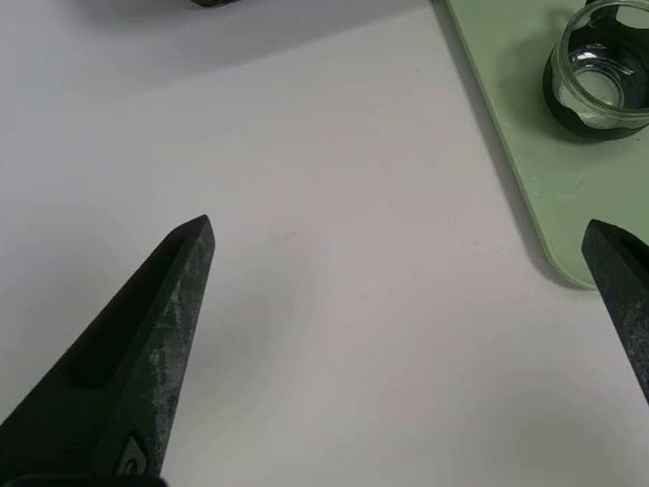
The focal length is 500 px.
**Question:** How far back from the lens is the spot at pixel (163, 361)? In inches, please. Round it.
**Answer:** 4 inches

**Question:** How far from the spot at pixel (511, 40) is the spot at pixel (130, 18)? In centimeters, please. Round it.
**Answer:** 27 centimeters

